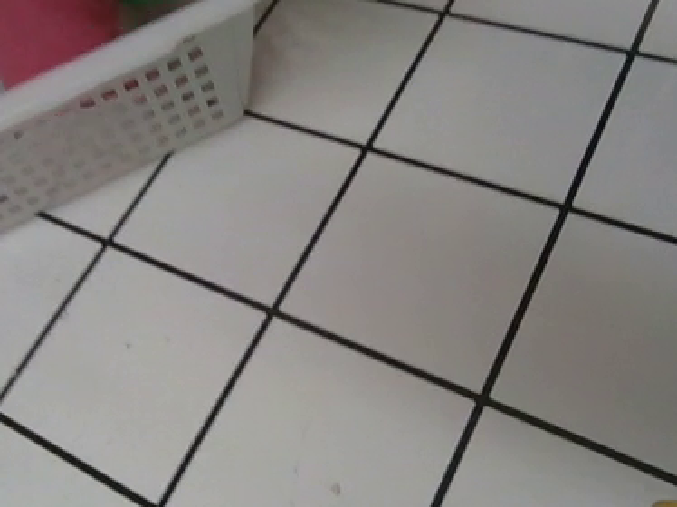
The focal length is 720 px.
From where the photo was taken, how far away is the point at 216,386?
0.31m

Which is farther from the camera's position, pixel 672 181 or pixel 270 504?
pixel 672 181

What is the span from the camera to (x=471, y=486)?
0.28m

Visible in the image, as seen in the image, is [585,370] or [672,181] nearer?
[585,370]

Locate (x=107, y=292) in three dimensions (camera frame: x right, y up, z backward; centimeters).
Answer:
(-11.4, -1.9, -34.4)

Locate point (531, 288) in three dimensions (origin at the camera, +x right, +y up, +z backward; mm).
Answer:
(83, -16, -318)

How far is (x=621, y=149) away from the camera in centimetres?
34.9

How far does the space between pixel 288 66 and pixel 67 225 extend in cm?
15.1

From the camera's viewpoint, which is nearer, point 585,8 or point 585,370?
point 585,370

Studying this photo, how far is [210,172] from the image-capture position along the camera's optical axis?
1.227 feet

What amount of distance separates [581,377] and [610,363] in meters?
0.01

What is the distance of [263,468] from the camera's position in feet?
0.95

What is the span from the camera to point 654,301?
0.31 meters

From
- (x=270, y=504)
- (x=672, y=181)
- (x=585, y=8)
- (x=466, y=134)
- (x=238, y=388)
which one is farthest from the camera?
(x=585, y=8)

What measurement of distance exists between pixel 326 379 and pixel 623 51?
228 millimetres

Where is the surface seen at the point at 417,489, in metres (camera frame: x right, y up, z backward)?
(0.030, -0.092, -0.280)

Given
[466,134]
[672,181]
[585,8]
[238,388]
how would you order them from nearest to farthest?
1. [238,388]
2. [672,181]
3. [466,134]
4. [585,8]

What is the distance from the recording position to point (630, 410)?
0.29m

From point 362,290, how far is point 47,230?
17.3cm

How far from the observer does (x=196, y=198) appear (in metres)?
0.37

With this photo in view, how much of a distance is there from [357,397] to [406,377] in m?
0.02

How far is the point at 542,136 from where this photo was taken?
1.176ft

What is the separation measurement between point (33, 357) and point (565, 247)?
25.2cm
